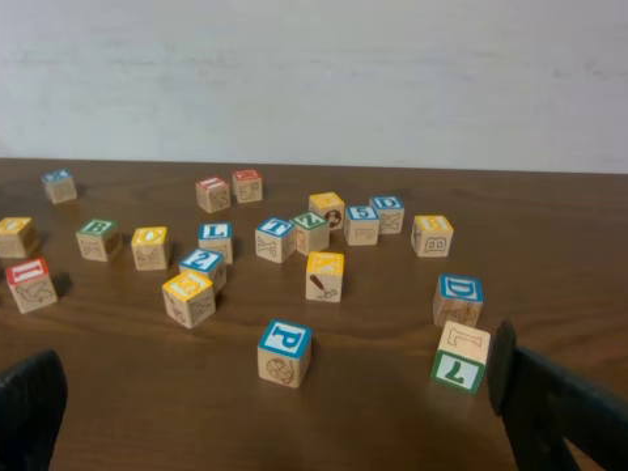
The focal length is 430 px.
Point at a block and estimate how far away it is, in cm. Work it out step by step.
Location: (285, 340)
Edge pixels: (276, 382), (291, 323)
Apparent size = √((291 - 276)² + (382 - 323)²) = 61 px
Actual size ≈ 4.0 cm
Distance from the camera = focal length · actual size / apparent size = 430 · 4.0 / 61 = 28.2 cm
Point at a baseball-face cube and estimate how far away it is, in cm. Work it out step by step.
Location: (187, 289)
Edge pixels: (175, 276), (203, 319)
Apparent size = √((203 - 175)² + (319 - 276)²) = 51 px
Actual size ≈ 4.1 cm
Distance from the camera = focal length · actual size / apparent size = 430 · 4.1 / 51 = 34.6 cm
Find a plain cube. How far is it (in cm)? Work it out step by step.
Location: (26, 275)
Edge pixels: (24, 264), (38, 307)
Apparent size = √((38 - 24)² + (307 - 264)²) = 45 px
Actual size ≈ 3.9 cm
Distance from the camera = focal length · actual size / apparent size = 430 · 3.9 / 45 = 37.3 cm
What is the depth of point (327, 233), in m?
0.425
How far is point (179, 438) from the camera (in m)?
0.259
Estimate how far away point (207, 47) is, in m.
0.549
